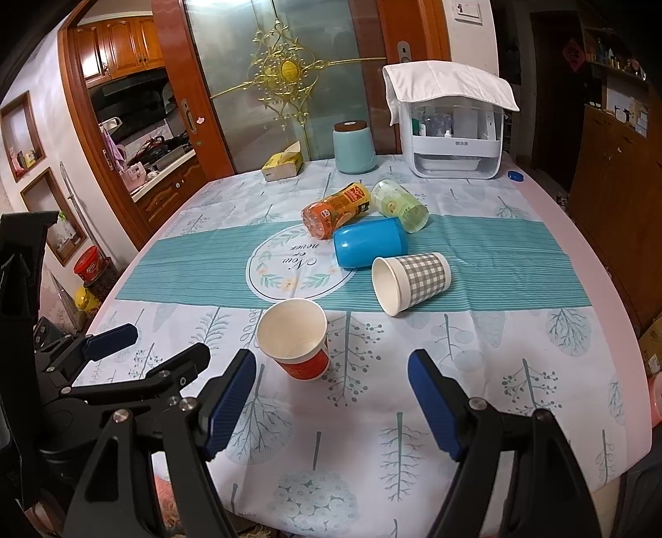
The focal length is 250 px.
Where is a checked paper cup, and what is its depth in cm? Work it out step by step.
Location: (403, 281)
Endpoints: (409, 255), (414, 304)
Apparent size = sqrt((414 - 409)^2 + (304 - 255)^2) = 49 px
True size ≈ 5.8 cm
Depth = focal length * true size / apparent size = 250 * 5.8 / 49 = 29.6 cm
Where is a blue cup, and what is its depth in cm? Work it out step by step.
Location: (368, 240)
Endpoints: (335, 252), (405, 232)
Apparent size = sqrt((405 - 335)^2 + (252 - 232)^2) = 73 px
True size ≈ 10.2 cm
Depth = focal length * true size / apparent size = 250 * 10.2 / 73 = 34.9 cm
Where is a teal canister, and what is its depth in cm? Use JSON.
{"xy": [352, 137], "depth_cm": 55.0}
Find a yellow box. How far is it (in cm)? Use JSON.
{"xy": [284, 165], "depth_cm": 65.8}
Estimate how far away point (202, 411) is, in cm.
7.3
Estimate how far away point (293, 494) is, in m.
0.18
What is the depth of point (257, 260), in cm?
43.8
